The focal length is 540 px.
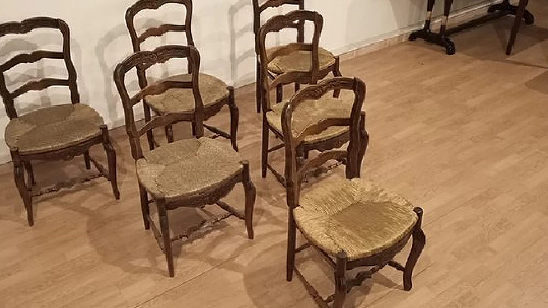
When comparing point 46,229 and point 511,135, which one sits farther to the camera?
point 511,135

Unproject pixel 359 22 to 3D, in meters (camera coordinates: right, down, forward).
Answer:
(0.69, -1.06, 4.43)

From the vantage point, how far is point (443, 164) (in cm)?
320

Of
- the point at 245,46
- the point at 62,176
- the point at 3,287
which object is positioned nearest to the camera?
the point at 3,287

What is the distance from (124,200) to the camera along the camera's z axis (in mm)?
2895

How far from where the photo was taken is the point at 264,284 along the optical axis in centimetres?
242

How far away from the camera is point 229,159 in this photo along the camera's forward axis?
244 centimetres

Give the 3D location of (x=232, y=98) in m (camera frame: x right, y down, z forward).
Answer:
(-0.22, -0.30, 2.93)

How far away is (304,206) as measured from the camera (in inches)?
86.4

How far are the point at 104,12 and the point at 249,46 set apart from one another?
111cm

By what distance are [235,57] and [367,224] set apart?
2054mm

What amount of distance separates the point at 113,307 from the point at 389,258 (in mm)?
1173

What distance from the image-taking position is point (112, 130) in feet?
11.3

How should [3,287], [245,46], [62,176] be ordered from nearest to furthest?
[3,287] < [62,176] < [245,46]

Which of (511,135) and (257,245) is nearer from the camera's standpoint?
(257,245)

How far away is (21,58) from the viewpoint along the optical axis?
2698 millimetres

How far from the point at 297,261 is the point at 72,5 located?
1.85 m

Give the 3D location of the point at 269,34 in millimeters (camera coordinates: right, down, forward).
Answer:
(-34, -862, 3922)

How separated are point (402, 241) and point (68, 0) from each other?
2165 millimetres

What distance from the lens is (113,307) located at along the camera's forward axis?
2.29 meters

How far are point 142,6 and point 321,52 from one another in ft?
3.67

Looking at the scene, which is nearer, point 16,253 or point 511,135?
point 16,253

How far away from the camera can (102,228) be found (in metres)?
2.71
